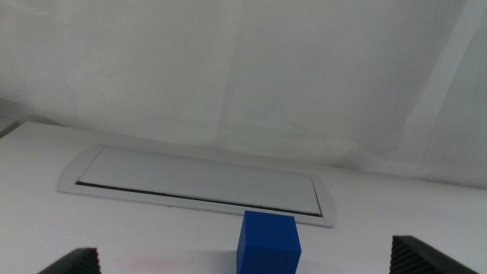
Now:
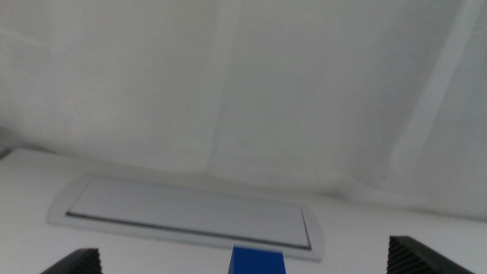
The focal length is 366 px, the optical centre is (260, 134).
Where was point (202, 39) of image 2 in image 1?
[208, 4]
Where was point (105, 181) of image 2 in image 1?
[114, 152]
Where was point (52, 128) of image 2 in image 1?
[59, 100]
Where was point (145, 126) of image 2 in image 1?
[152, 97]
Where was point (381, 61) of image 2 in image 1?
[393, 24]
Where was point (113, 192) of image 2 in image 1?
[123, 162]
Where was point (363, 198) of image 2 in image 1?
[374, 168]
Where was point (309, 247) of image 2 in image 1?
[320, 214]
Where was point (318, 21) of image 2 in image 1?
out of view
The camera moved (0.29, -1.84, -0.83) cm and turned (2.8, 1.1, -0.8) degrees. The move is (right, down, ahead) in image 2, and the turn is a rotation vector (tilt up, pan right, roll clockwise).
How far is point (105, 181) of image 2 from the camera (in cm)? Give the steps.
In image 1: (114, 152)
Lens distortion: small
Corrected for the turn = (114, 152) rotated by (-2.8, -1.1, 0.8) degrees = (105, 168)
Shift in y = 168 - 181 = -13 px
Pixels from centre = 168 - 134 = 34 px
Depth = (focal length × move down - pixels from centre × move ahead) / shift = (366 × (-1.84) - 34 × (-0.83)) / (-13) = (-673.44 - (-28.22)) / (-13) = -645.22 / (-13) = 49.6 cm
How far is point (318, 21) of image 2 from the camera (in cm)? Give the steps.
In image 1: out of view, so can't triangulate
Depth ≈ 49.1 cm
